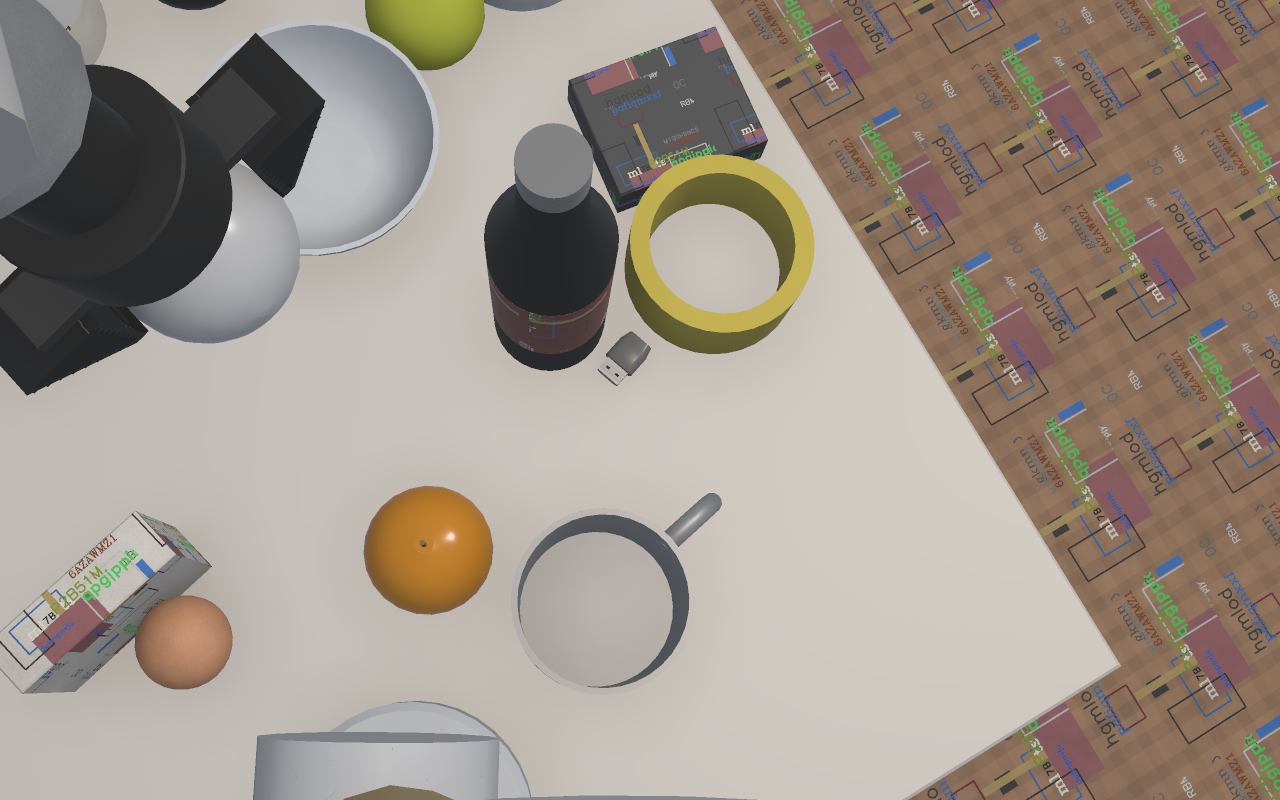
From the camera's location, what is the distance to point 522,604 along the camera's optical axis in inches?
27.84

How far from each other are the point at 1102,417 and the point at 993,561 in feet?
3.264

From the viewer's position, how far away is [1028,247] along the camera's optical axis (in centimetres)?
169.1

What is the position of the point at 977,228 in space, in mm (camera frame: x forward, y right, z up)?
(1691, 418, 212)

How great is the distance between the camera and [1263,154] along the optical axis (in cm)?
173.9

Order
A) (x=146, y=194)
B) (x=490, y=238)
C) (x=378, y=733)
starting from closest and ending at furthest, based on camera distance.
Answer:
1. (x=146, y=194)
2. (x=378, y=733)
3. (x=490, y=238)

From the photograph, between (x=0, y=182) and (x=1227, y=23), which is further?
(x=1227, y=23)

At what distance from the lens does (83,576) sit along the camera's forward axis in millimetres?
627

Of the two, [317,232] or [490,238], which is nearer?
[490,238]

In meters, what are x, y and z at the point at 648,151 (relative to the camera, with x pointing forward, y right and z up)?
(0.735, 0.005, 0.134)

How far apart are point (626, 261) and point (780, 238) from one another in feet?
0.279

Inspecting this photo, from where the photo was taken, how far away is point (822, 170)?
1.691 metres

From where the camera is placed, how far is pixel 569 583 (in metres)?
0.711

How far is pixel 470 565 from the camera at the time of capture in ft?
2.177

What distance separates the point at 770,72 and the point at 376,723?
1.230 metres

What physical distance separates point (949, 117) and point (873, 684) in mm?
1153

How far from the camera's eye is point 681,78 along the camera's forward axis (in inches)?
29.33
